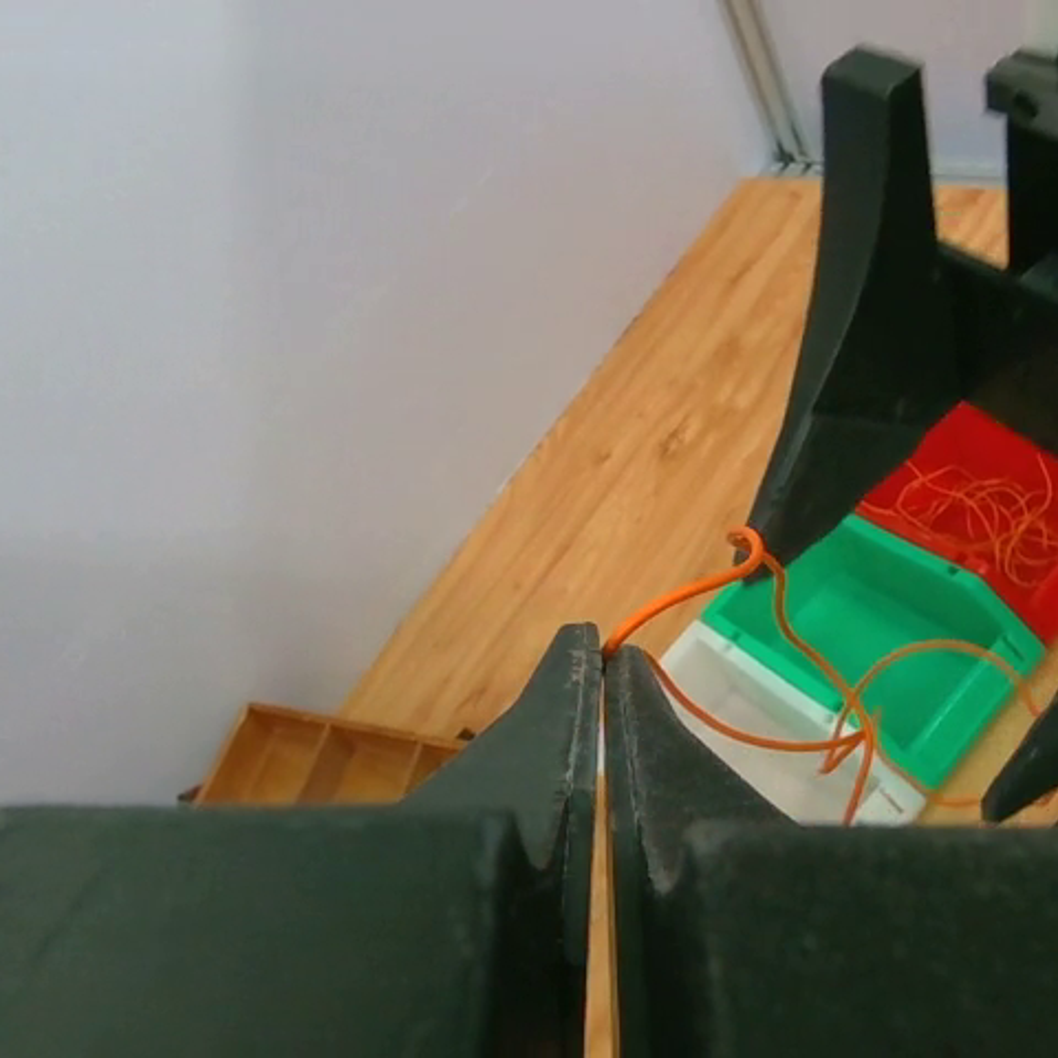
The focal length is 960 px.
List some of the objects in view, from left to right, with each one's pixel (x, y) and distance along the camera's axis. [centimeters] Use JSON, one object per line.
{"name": "wooden tray", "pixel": [274, 754], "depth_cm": 78.7}
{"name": "white plastic bin", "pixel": [715, 673], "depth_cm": 66.5}
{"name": "green plastic bin", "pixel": [860, 594], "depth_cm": 69.5}

